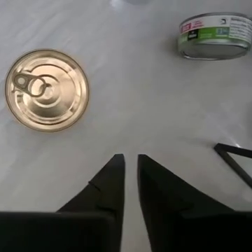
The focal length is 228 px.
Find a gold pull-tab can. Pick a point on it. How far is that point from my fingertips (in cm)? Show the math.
Where the fingertips would meet: at (129, 167), depth ≈ 11.0 cm
Gold pull-tab can: at (47, 89), depth ≈ 23.4 cm
Forward = object depth − fingertip depth = 23.4 − 11.0 = 12.4 cm
Right of the fingertips ≈ -7.3 cm
Down from the fingertips ≈ -5.9 cm
Total distance = √(forward² + right² + down²) = √(12.4² + (-7.3)² + (-5.9)²) = 15.6 cm
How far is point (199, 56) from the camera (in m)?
0.305
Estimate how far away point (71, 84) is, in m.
0.239
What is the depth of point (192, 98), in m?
0.331
